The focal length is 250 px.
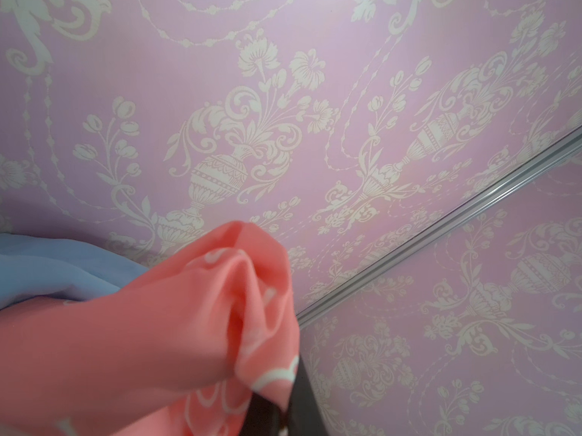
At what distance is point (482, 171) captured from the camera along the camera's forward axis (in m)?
0.60

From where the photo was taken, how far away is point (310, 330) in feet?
3.06

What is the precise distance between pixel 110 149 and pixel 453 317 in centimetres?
79.9

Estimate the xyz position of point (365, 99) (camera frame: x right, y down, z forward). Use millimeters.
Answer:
(108, -160, 368)

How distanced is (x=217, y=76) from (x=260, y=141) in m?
0.10

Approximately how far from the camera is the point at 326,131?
1.267 ft

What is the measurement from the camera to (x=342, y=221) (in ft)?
1.91

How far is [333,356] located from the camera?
2.791ft

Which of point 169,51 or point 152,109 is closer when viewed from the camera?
point 169,51

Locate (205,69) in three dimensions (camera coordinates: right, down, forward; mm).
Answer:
(-95, -154, 276)

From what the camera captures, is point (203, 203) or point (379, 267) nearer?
point (203, 203)

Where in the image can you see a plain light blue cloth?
(2, 271)

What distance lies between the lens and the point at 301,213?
20.26 inches

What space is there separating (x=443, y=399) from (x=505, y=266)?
339mm

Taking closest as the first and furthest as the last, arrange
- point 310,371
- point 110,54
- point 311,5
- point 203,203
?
1. point 110,54
2. point 311,5
3. point 203,203
4. point 310,371

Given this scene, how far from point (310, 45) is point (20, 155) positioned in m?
0.35

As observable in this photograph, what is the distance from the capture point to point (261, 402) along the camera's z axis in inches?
2.65

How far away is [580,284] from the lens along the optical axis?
0.54 meters
